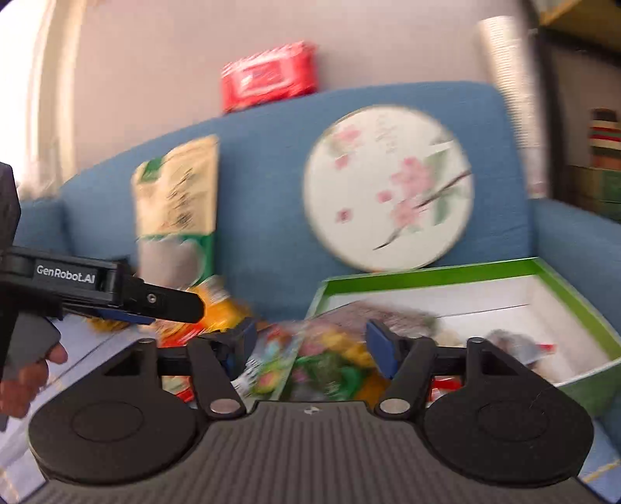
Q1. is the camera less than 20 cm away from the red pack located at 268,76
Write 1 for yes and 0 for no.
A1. 0

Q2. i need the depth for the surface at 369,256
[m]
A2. 0.35 m

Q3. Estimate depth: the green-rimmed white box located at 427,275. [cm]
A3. 33 cm

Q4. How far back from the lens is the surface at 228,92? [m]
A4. 0.43 m

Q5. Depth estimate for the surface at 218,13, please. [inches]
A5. 17 in

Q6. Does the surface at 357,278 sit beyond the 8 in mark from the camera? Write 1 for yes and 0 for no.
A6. 1

